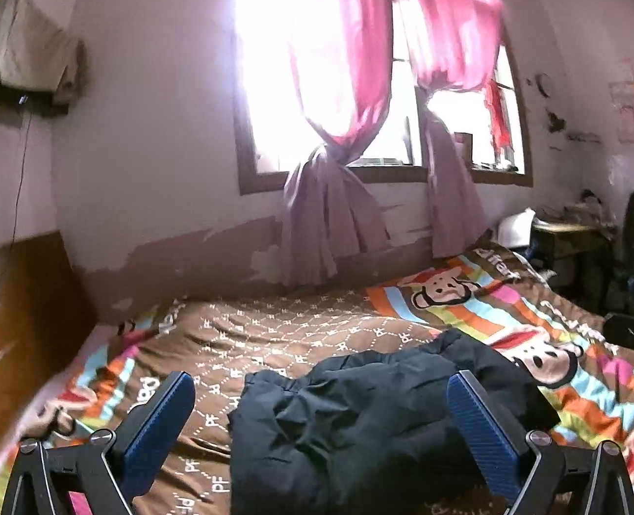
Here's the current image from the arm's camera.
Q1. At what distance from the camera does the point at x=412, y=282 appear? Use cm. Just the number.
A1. 126

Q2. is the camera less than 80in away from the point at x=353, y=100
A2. yes

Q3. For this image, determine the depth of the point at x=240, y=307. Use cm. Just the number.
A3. 107

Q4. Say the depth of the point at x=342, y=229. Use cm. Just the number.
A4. 124

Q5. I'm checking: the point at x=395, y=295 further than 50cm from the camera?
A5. yes

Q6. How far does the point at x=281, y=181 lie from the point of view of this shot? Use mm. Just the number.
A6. 1234

